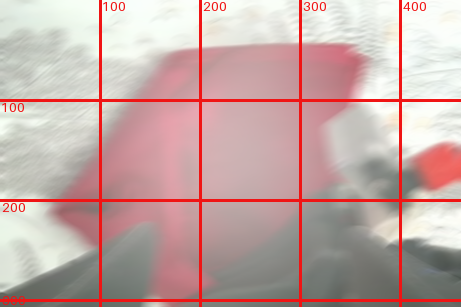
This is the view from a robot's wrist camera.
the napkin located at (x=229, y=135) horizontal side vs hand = left
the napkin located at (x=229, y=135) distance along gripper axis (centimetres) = 12.3
